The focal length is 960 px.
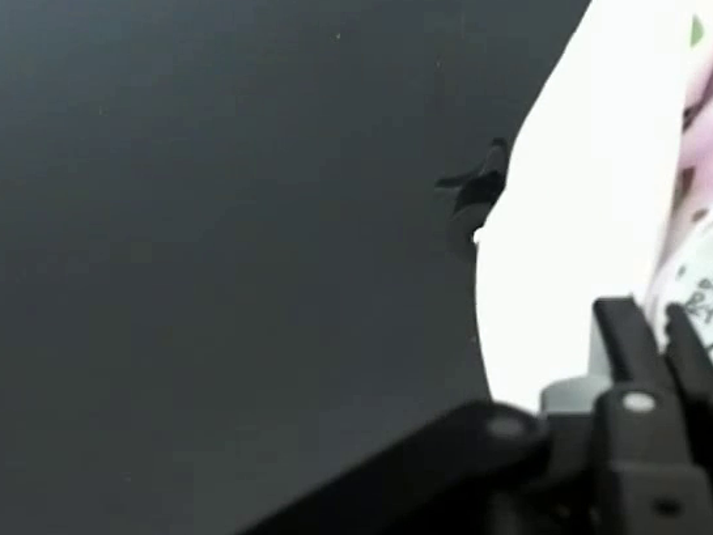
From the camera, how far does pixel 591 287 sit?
0.16 m

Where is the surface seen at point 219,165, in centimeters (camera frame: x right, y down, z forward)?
(-8.3, -6.3, 60.2)

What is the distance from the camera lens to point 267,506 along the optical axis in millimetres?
733

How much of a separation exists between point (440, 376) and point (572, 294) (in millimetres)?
486

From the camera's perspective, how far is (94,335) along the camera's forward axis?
688 mm

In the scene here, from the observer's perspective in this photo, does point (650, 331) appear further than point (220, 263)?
No

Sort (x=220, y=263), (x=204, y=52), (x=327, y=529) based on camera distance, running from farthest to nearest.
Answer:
(x=220, y=263) → (x=204, y=52) → (x=327, y=529)

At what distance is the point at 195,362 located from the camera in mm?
681

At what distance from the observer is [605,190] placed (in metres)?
0.16

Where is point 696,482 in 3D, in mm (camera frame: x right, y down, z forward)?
(36, 23, 99)

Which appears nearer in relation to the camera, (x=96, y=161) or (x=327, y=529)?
(x=327, y=529)

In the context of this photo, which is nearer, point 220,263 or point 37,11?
point 37,11

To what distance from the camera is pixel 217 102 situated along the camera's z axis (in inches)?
22.90

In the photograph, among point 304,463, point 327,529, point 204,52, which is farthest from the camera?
point 304,463

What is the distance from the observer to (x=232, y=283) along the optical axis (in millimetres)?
642

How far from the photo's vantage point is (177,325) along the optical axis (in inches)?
26.29

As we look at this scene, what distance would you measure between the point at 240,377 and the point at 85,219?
0.15 meters

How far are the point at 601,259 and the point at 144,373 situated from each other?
1.877 ft

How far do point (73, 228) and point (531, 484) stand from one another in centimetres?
56.9

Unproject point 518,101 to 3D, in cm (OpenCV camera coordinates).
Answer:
(9.3, -9.5, 53.9)

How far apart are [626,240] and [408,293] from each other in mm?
460

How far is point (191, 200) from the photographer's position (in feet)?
2.03

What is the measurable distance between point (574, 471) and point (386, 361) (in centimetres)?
52.7
